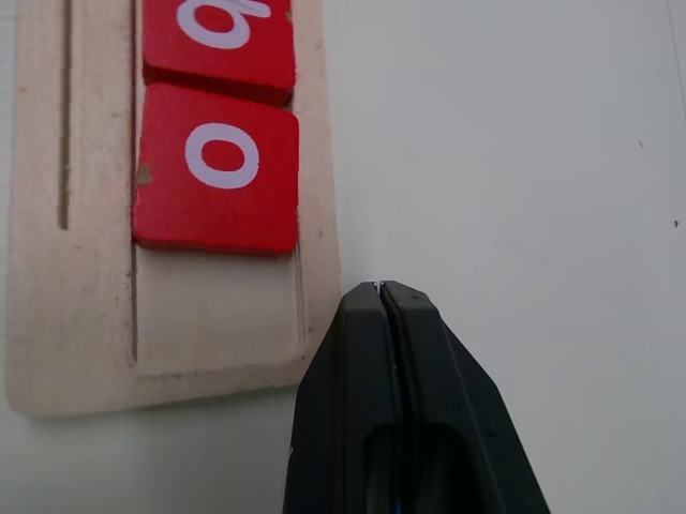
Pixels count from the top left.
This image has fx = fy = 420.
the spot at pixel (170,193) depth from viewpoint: 8.7 cm
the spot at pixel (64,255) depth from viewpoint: 8.3 cm
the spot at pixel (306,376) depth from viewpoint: 6.9 cm
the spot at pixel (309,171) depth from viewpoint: 10.9 cm
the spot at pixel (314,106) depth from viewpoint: 11.2 cm
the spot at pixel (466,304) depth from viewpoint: 13.0 cm
